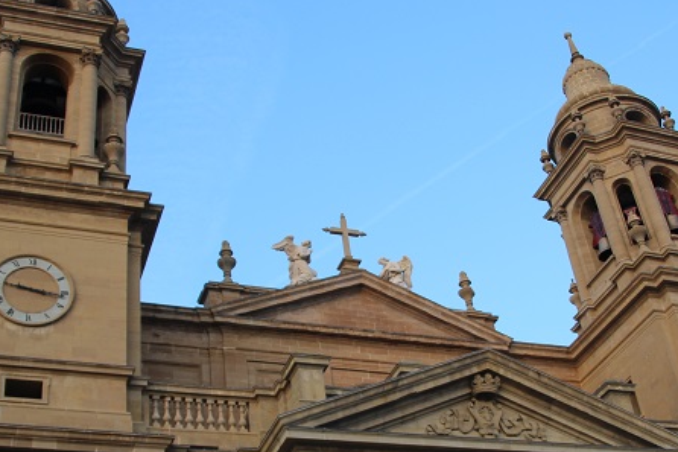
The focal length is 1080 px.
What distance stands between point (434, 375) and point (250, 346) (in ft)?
19.0

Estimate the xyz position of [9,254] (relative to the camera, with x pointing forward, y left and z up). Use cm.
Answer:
(2141, 654, -58)

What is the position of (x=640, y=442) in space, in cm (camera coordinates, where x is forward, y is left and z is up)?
(2194, -617, -441)

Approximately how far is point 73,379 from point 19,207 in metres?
4.13

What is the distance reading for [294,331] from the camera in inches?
1012

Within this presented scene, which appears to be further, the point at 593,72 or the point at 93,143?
the point at 593,72

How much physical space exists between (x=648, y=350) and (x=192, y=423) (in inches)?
489

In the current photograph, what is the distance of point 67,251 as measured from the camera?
21941mm

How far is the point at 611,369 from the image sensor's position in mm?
28305

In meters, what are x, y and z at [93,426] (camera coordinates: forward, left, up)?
(19.40, 4.46, -3.64)

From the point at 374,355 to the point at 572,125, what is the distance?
34.0 ft

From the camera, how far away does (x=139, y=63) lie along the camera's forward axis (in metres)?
27.3

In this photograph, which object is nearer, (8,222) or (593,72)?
(8,222)

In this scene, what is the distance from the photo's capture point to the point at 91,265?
21883 millimetres

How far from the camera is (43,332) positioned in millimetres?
20608

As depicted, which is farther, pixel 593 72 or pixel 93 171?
pixel 593 72

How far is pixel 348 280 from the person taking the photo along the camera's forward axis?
27378 mm

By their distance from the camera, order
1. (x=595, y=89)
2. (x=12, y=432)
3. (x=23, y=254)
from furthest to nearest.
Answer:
(x=595, y=89) > (x=23, y=254) > (x=12, y=432)

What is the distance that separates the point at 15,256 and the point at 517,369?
33.8ft

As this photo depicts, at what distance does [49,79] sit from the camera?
2624 centimetres

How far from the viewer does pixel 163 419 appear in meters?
20.7

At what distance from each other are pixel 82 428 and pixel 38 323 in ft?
8.69

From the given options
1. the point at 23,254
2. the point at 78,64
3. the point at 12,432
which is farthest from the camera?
the point at 78,64
